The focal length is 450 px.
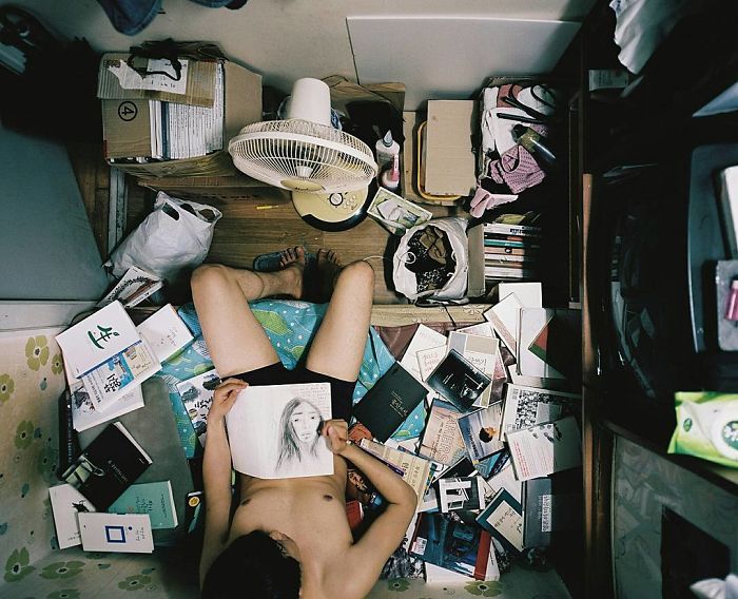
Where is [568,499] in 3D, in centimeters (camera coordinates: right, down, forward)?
(82, 82, 183)

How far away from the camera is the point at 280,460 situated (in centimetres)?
158

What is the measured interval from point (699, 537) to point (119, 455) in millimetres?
1877

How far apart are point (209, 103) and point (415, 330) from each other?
3.80 ft

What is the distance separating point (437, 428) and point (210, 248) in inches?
55.6

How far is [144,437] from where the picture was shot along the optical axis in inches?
69.1

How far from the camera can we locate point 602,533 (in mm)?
1489

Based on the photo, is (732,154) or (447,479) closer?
(732,154)

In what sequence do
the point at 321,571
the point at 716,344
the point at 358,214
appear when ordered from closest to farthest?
the point at 716,344 → the point at 321,571 → the point at 358,214

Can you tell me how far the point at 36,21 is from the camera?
1569mm

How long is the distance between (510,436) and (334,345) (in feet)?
2.64

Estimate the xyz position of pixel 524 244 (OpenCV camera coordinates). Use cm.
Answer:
(71, -25, 204)

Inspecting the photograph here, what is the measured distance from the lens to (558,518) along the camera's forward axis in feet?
6.00

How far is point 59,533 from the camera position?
5.66ft

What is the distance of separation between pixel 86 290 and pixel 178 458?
0.93m

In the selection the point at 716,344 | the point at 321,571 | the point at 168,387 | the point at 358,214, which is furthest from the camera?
the point at 358,214

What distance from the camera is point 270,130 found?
1.12 metres

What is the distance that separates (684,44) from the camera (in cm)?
111

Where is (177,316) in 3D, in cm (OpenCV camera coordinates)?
(-76, 7, 177)

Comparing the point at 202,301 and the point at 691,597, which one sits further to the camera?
the point at 202,301

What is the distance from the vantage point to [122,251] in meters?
2.09

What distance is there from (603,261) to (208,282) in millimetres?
1326

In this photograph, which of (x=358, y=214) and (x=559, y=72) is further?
(x=358, y=214)
